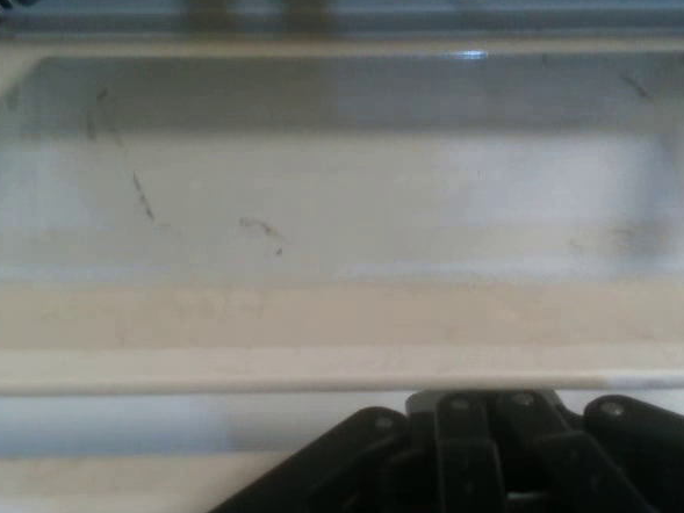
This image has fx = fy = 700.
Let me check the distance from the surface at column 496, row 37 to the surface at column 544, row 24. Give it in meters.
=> Around 0.025 meters.
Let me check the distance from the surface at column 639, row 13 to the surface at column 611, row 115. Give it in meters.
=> Around 0.061 meters.
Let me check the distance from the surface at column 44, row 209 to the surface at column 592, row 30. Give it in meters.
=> Around 0.310 meters.
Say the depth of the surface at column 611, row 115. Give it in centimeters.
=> Close to 40.4 centimeters.
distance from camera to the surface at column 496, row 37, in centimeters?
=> About 37.7 centimeters.
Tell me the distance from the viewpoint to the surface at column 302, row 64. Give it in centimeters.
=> Roughly 40.7 centimeters.
